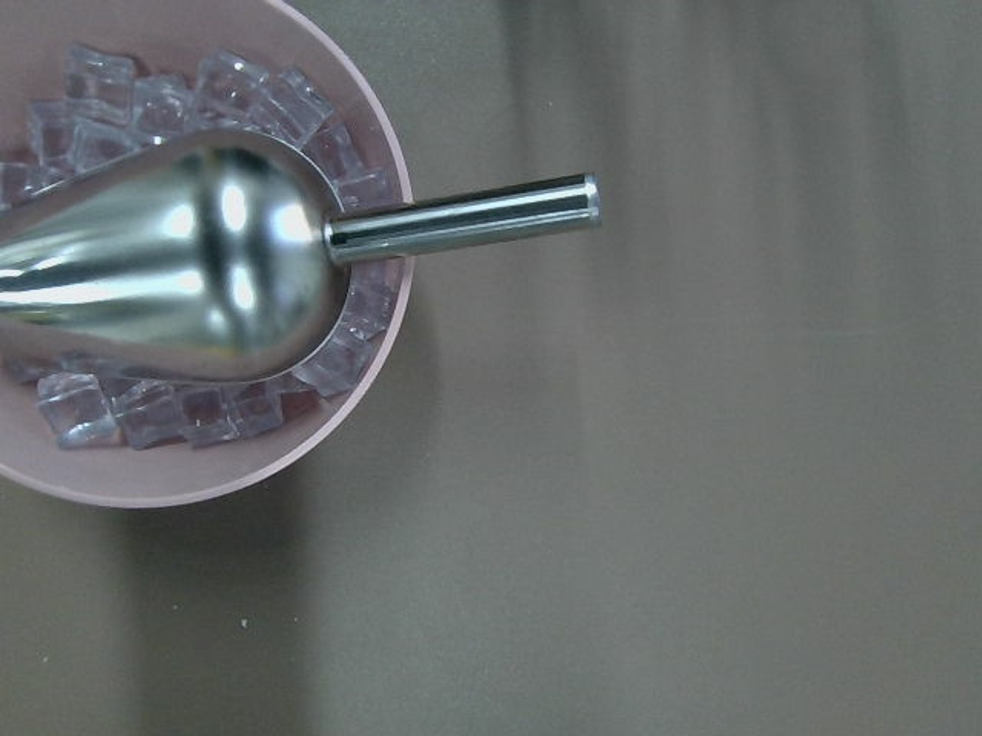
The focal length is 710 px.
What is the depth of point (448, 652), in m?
0.367
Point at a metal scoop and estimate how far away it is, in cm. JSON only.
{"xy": [189, 261], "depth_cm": 24.2}
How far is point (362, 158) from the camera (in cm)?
29.7
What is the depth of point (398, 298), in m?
0.262
